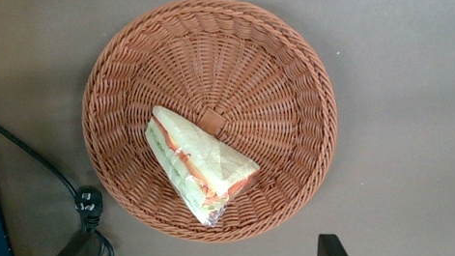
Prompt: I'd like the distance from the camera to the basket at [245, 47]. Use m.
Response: Approximately 0.441 meters.

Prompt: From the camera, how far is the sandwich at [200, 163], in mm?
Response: Approximately 392 millimeters.

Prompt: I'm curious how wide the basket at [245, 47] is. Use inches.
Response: Approximately 11.4 inches.

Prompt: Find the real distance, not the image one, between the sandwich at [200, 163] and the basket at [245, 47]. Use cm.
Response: Approximately 14.7 centimeters.

